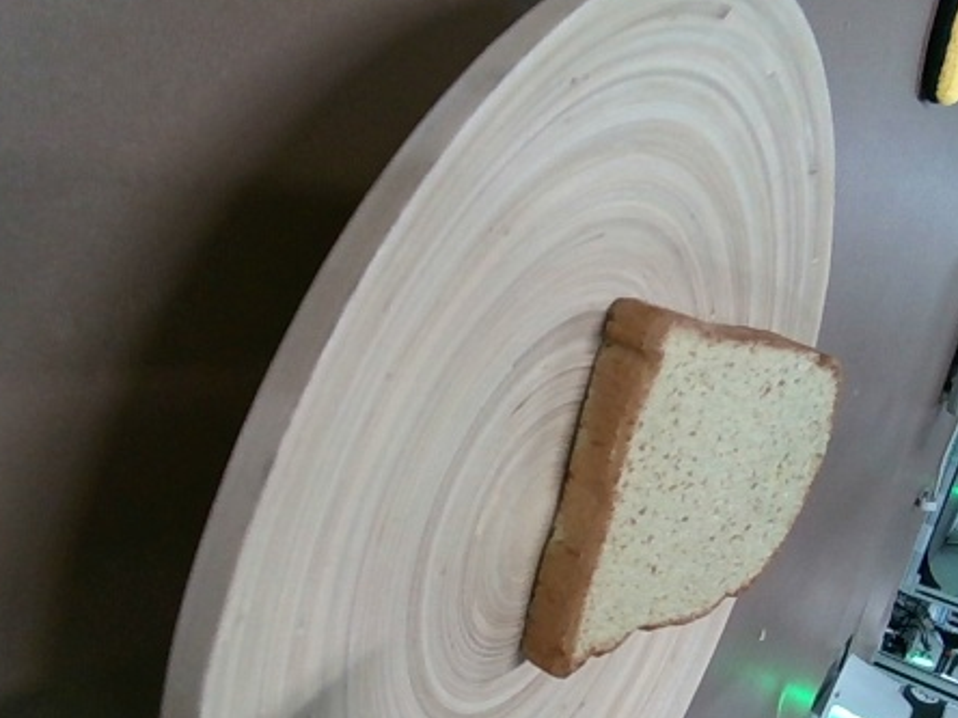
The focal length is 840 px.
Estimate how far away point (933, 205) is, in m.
0.692
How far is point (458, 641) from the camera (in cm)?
23.3
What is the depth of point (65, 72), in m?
0.114
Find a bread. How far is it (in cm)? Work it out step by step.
Pixel: (702, 434)
Edge pixels: (649, 628), (731, 327)
Size in the image = √((731 - 649)² + (628 - 327)²) = 312 px
Actual size ≈ 10.6 cm
Depth = focal length × actual size / size in the image = 840 × 10.6 / 312 = 28.5 cm
